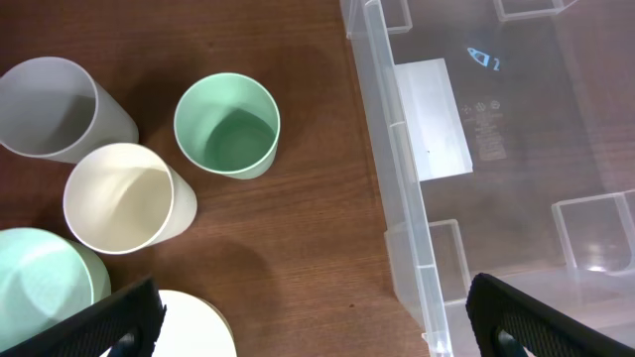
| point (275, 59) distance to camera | 337 millimetres |
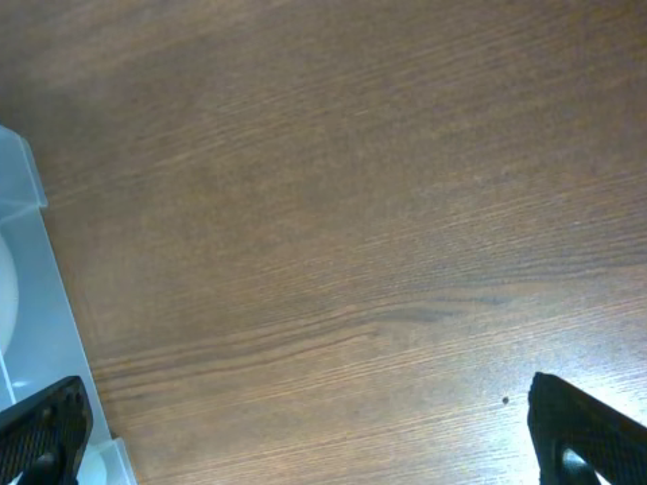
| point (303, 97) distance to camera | 349 millimetres |
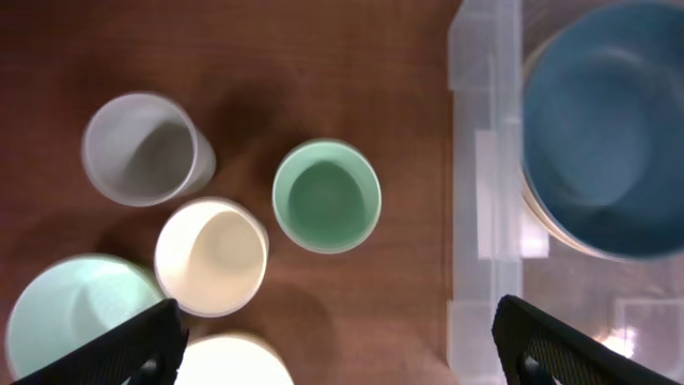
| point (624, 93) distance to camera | 320 millimetres |
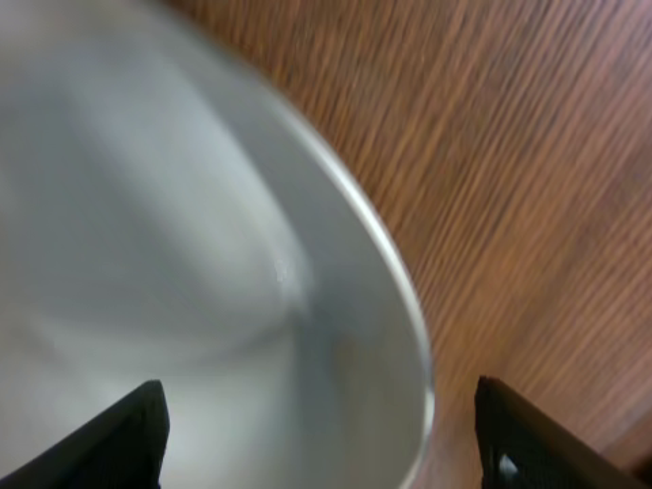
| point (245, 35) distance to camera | 106 millimetres |
